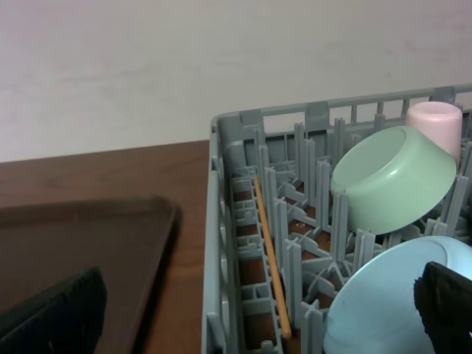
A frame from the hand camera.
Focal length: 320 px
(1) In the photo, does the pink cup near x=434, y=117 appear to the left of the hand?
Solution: No.
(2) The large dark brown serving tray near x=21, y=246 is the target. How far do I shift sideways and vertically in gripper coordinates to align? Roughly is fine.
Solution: Left by 30 cm; down by 18 cm.
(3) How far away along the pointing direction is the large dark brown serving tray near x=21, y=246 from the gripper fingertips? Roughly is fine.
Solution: Around 26 cm.
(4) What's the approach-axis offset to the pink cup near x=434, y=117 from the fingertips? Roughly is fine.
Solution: Around 28 cm.
